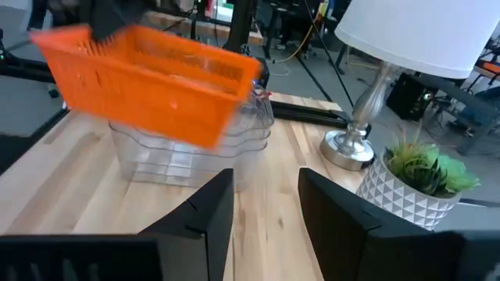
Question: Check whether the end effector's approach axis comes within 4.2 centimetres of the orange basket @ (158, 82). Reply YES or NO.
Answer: NO

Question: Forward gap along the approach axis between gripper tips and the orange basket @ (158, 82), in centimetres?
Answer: 7.3 centimetres

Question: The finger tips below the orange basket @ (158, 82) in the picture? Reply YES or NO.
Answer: YES

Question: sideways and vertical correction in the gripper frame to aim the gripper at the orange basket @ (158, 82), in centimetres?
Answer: 6.9 centimetres to the left and 3.3 centimetres up

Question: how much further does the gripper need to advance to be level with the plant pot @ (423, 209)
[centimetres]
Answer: 22.4 centimetres

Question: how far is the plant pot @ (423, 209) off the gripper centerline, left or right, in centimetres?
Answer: 25.1 centimetres to the right

